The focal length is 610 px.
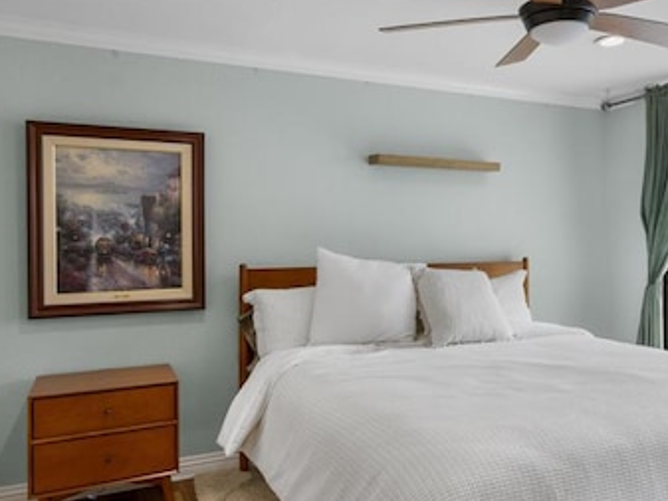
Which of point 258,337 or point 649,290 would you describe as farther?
point 649,290

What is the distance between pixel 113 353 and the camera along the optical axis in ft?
11.3

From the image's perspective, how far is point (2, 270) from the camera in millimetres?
3293

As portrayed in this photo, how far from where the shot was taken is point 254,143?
3.70 metres

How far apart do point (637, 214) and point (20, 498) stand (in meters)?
4.26

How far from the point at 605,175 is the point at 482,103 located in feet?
4.07

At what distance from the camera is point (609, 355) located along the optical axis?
2822 mm

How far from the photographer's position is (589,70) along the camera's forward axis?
381 cm

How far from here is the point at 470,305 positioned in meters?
3.33

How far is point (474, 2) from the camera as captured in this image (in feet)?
9.19

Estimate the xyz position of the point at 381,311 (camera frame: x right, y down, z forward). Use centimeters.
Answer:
(27, 33, 328)

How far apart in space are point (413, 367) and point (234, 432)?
2.97 feet

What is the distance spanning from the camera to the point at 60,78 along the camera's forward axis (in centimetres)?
339

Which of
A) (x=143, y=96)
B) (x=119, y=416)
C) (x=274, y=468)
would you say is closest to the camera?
(x=274, y=468)

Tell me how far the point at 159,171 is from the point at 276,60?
3.14 ft

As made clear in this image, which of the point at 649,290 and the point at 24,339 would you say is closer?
the point at 24,339

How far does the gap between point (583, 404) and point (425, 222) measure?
7.29ft

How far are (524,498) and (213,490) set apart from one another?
2185 mm

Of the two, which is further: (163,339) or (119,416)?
(163,339)

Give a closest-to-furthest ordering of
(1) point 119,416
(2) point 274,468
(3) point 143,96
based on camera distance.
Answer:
(2) point 274,468, (1) point 119,416, (3) point 143,96

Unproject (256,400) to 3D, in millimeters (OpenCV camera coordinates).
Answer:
(-339, 694, 2844)

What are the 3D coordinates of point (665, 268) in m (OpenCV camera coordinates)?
(2.31, 0.12, 3.96)

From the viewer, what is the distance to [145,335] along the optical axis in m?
3.50
